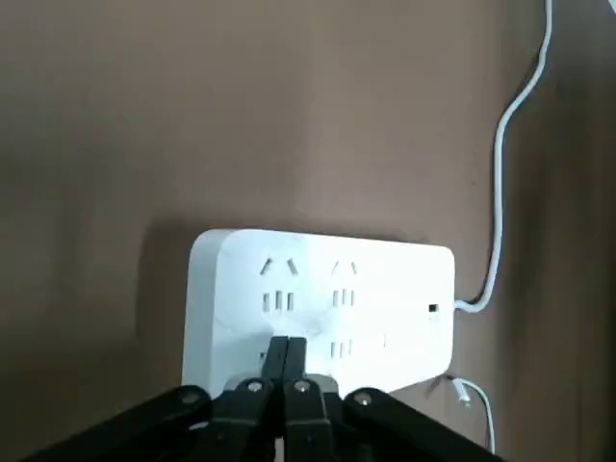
### Where along the depth axis is the spot at 21,306, counting from the camera?
About 12 cm

### What's the z-distance of the spot at 575,305 from the camera?
About 56 cm

### What is the true 3D distance from the spot at 438,39 to the spot at 143,252?
About 29 cm

### The spot at 210,106 — depth?
About 17 cm

### Going by depth from the camera, is the spot at 43,387 the nearer one relative to the spot at 438,39? Answer yes or no.
Yes

